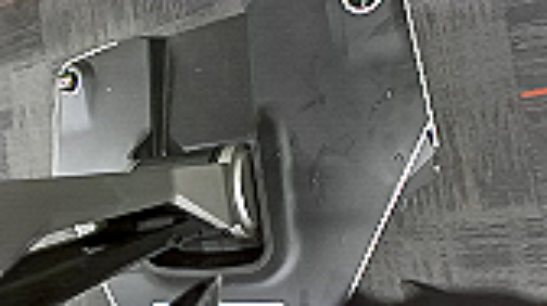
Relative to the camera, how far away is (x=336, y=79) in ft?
1.328

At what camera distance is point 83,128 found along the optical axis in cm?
53.5

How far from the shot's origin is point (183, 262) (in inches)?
17.31

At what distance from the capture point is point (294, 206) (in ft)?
1.307

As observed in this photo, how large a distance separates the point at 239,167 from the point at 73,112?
397mm

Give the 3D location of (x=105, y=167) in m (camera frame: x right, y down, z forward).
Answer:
(-0.287, 0.022, 0.510)

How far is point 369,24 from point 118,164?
1.520 ft

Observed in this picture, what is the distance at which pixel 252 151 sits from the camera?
403mm

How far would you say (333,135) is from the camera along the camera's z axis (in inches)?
15.61

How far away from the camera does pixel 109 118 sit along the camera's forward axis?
1.704 ft

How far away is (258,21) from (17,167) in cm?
105.4

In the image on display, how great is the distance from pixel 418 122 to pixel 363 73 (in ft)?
0.323

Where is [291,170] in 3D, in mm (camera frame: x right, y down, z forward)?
(37, 22, 406)

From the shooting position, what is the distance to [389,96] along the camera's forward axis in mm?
382

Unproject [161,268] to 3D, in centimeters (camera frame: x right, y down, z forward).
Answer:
(-15.6, 16.9, 42.3)

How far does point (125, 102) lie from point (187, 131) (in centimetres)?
13.0

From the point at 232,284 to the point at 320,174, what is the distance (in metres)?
0.204

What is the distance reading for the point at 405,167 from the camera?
36.5cm
